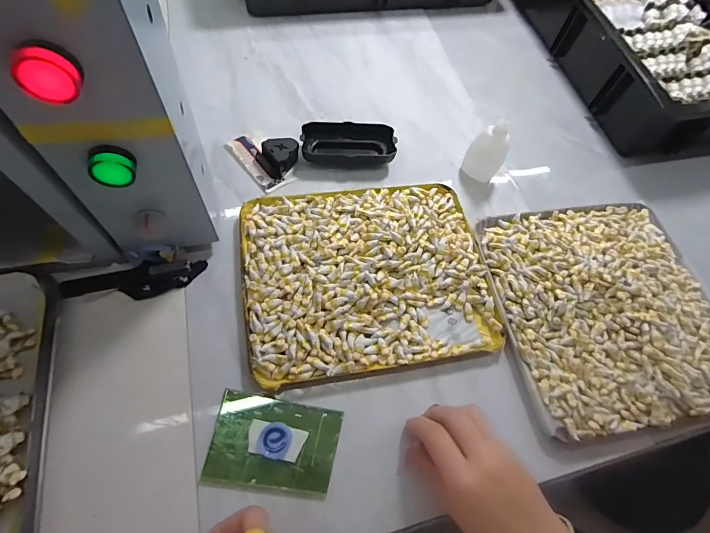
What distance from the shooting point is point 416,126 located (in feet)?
1.630

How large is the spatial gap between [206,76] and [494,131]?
372mm

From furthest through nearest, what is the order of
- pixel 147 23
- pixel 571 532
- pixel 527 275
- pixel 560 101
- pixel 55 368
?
pixel 560 101
pixel 527 275
pixel 55 368
pixel 571 532
pixel 147 23

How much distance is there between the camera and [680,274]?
40.4cm

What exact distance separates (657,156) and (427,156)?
304 millimetres

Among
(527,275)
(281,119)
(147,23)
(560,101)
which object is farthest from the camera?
(560,101)

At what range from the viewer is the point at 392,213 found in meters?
0.406

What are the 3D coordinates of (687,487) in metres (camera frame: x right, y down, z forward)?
(0.846, 0.562, 0.960)

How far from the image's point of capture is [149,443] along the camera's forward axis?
0.352 m

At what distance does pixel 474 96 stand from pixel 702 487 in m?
1.147

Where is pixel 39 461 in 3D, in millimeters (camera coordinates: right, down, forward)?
(-232, 143, 277)

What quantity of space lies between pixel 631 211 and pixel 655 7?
39.2 cm

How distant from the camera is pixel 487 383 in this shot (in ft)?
1.159

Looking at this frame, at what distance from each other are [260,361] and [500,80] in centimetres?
51.2

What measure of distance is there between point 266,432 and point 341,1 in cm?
59.5

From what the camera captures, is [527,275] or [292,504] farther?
[527,275]

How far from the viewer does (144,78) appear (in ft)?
0.708

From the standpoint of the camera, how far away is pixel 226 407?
322 mm

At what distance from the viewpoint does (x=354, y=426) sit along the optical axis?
329mm

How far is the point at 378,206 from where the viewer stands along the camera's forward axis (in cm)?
41.2

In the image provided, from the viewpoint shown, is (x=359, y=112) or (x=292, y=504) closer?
(x=292, y=504)

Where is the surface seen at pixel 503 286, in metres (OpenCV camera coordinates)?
(0.152, 0.021, 0.388)
